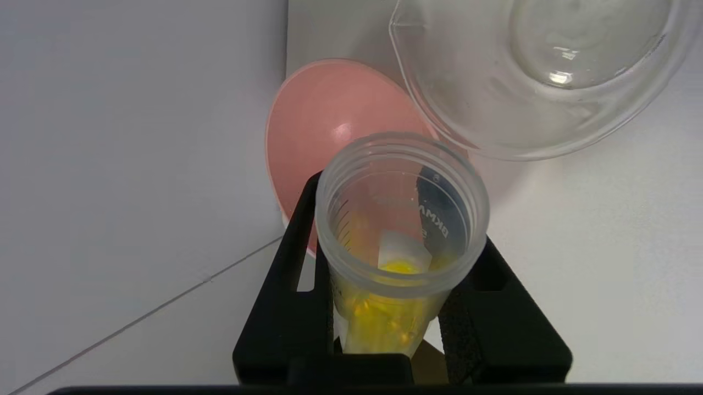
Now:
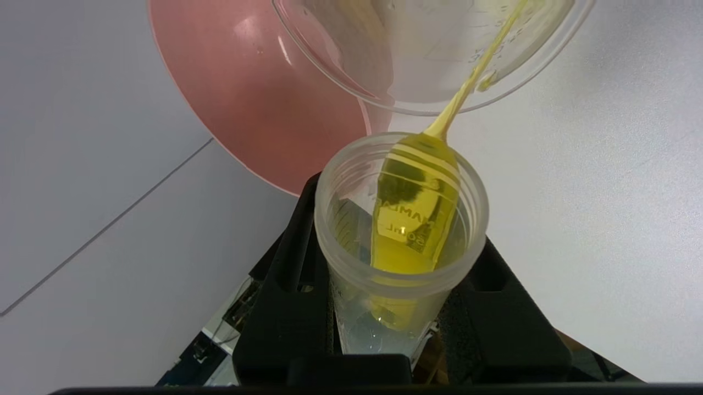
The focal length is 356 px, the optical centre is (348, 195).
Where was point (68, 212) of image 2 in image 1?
[133, 283]
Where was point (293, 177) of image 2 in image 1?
hidden
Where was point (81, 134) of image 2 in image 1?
[172, 211]
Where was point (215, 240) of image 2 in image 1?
hidden
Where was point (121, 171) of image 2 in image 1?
[189, 254]
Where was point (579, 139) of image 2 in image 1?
[656, 246]
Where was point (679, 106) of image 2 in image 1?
out of view
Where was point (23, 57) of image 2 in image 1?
[160, 140]
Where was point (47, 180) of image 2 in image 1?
[130, 246]
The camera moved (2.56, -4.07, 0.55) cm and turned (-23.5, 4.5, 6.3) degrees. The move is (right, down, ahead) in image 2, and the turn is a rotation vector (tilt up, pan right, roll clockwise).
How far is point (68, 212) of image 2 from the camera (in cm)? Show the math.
In image 1: (133, 283)
Lens distortion: small
With the camera's turn undone = (133, 283) rotated by (23.5, -4.5, -6.3) degrees = (103, 161)
Shift in y = 161 - 212 = -51 px
Pixels from centre = 161 - 195 = -34 px
Depth = (focal length * move down - pixels from centre * move ahead) / shift = (356 * (-4.07) - (-34) * 0.55) / (-51) = (-1448.92 - (-18.7)) / (-51) = -1430.22 / (-51) = 28.0 cm
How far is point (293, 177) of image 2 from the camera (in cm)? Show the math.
In image 1: hidden, so can't triangulate
Estimated depth ~ 25.0 cm
